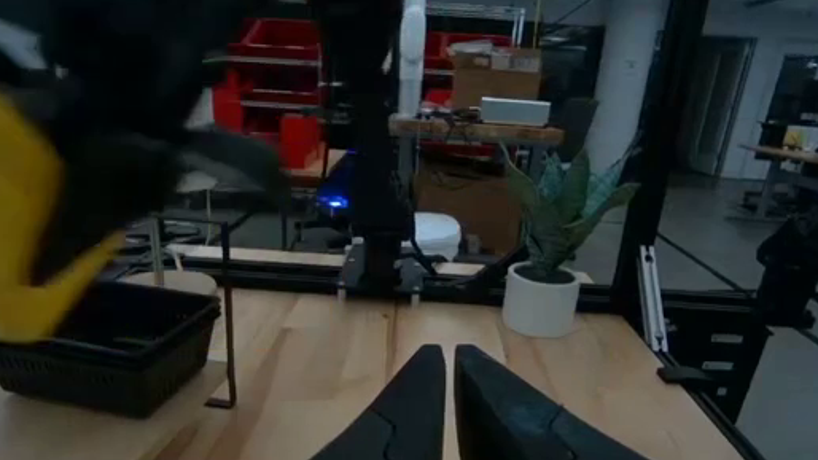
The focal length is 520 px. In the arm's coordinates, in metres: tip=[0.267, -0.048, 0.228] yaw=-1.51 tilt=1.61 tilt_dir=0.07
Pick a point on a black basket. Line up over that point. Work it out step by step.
Black basket: at (124, 352)
Spot straight below the gripper: below the picture
Gap right in the picture ≈ -0.202 m
Gap up in the picture ≈ 0.231 m
Picture right, in the arm's axes = (cos(yaw), sin(yaw)) = (cos(-1.51), sin(-1.51)) = (0.061, -0.998)
Picture up, in the arm's axes = (-sin(yaw), cos(yaw)) = (0.998, 0.061)
Move = gap right × picture right + gap up × picture up = -0.202 × (0.061, -0.998) + 0.231 × (0.998, 0.061) = (0.218, 0.216) m
Goal = tip + move = (0.267, -0.048) + (0.218, 0.216) = (0.485, 0.168) m
Distance to move = √(0.218² + 0.216²) = 0.307 m
Lined up already (within 0.02 m)? 0.307 ≥ 0.02, so no
